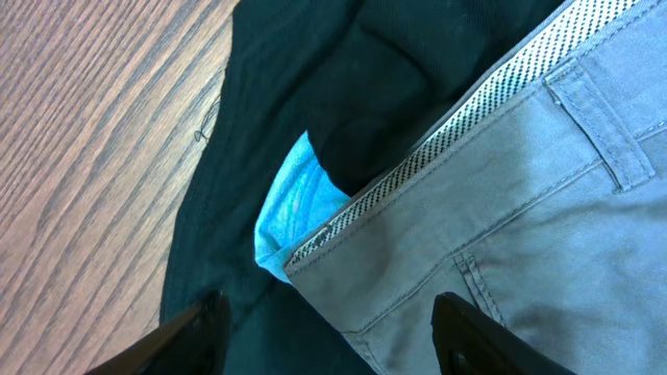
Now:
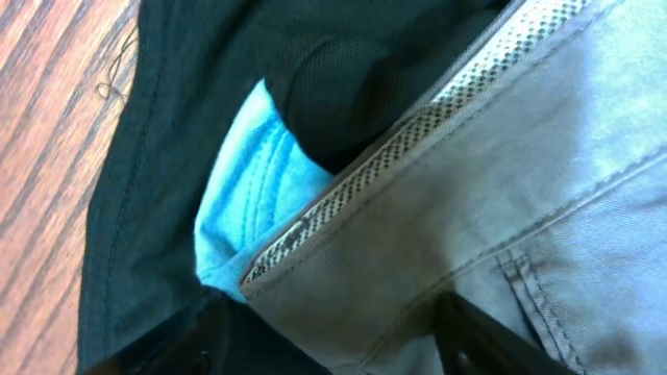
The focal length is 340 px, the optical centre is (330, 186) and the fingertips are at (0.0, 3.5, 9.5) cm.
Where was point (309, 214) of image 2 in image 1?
[332, 222]
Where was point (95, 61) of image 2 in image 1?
[186, 113]
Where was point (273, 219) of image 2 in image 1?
[307, 225]
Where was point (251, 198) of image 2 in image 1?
[292, 210]
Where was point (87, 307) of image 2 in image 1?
[170, 285]
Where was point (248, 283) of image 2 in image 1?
[289, 267]
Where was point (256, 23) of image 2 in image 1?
[304, 99]
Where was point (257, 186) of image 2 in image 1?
[297, 203]
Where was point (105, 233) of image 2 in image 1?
[189, 232]
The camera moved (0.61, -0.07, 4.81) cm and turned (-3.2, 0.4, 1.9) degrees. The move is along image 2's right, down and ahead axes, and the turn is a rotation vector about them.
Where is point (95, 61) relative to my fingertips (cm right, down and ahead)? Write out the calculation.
Match in image 1: (186, 113)
Lens distortion: small
Without the rotation = (186, 113) rotated by (3.2, -0.4, -1.9) degrees = (179, 98)
Disparity in x = 179 - 95 = 84 px
Pixels from centre = 179 - 330 = -151 px
Depth = (focal length × move right - pixels from centre × move ahead) / disparity = (340 × 0.61 - (-151) × 4.81) / 84 = (207.4 - (-726.31)) / 84 = 933.71 / 84 = 11.1 cm
Right of the camera = (x - centre x) × depth / focal length = (95 - 330) × 11.1 / 340 = -7.7 cm
Down from the camera = (y - centre y) × depth / focal length = (61 - 186) × 11.1 / 340 = -4.1 cm
Offset = (right, down, depth) - fingertips = (-7.7, -4.1, 11.1) - (0.0, 3.5, 9.5) = (-7.7, -7.6, 1.6) cm
Between the fingers? no
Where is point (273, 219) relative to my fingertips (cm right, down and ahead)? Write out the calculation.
Match in image 1: (307, 225)
Lens distortion: small
Without the rotation = (307, 225) rotated by (3.2, -0.4, -1.9) degrees = (306, 207)
Disparity in x = 306 - 273 = 33 px
Pixels from centre = 306 - 330 = -24 px
Depth = (focal length × move right - pixels from centre × move ahead) / disparity = (340 × 0.61 - (-24) × 4.81) / 33 = (207.4 - (-115.44)) / 33 = 322.84 / 33 = 9.8 cm
Right of the camera = (x - centre x) × depth / focal length = (273 - 330) × 9.8 / 340 = -1.6 cm
Down from the camera = (y - centre y) × depth / focal length = (219 - 186) × 9.8 / 340 = 1.0 cm
Offset = (right, down, depth) - fingertips = (-1.6, 1.0, 9.8) - (0.0, 3.5, 9.5) = (-1.6, -2.5, 0.3) cm
Between the fingers? no
